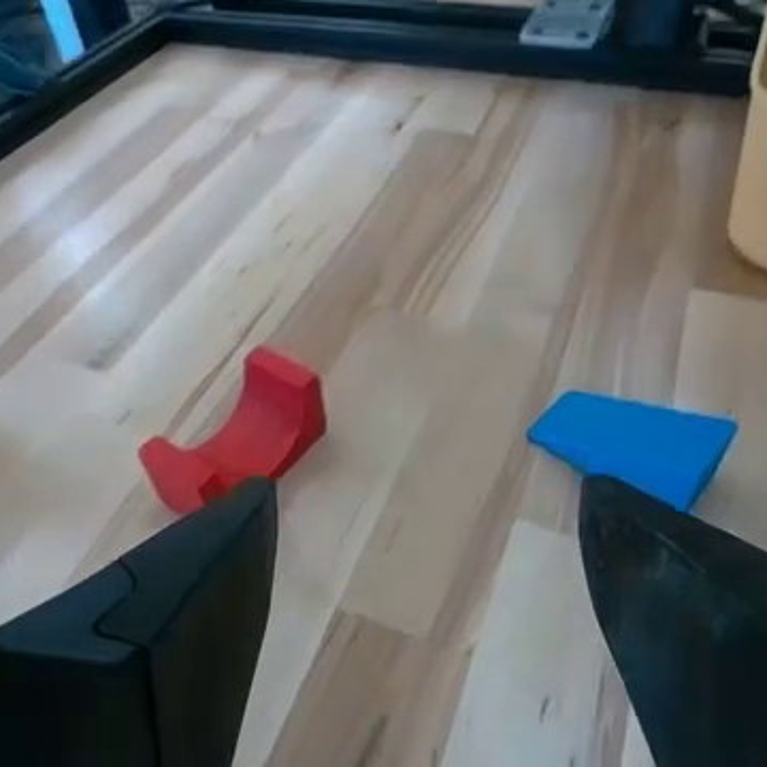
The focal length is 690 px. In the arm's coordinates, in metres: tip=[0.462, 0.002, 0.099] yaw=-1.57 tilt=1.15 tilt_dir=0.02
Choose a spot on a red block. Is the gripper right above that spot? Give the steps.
Red block: at (271, 429)
Going straight down, the gripper lands at: (438, 746)
Offset right in the image ≈ -0.053 m
Offset up in the image ≈ 0.104 m
Image right, in the arm's axes = (cos(yaw), sin(yaw)) = (cos(-1.57), sin(-1.57)) = (0.001, -1.000)
Image up, in the arm's axes = (-sin(yaw), cos(yaw)) = (1.000, 0.001)
Move = offset right × image right + offset up × image up = -0.053 × (0.001, -1.000) + 0.104 × (1.000, 0.001) = (0.104, 0.053) m
Goal = tip + move = (0.462, 0.002) + (0.104, 0.053) = (0.566, 0.055) m
Distance to move = √(0.104² + 0.053²) = 0.117 m
Lined up (within 0.02 m)? 0.117 ≥ 0.02, so no
